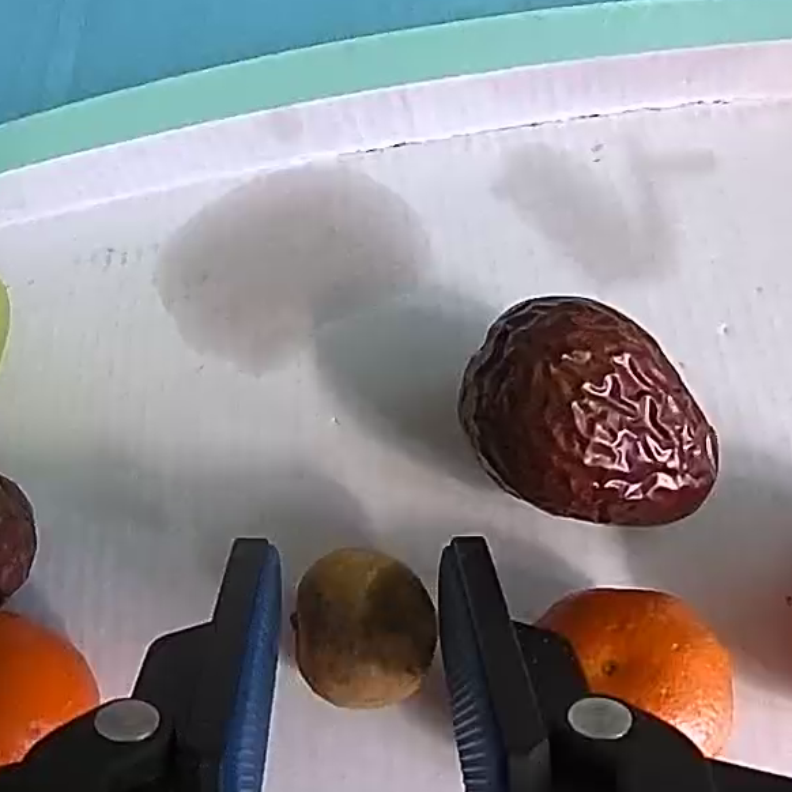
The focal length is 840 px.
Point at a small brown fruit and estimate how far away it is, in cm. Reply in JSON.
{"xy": [577, 411], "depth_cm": 12.5}
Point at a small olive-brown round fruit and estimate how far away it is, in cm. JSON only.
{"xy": [366, 619], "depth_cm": 11.4}
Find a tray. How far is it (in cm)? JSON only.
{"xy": [253, 270], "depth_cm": 18.1}
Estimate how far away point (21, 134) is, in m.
0.183
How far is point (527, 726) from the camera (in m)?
0.076
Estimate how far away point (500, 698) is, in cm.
8.1
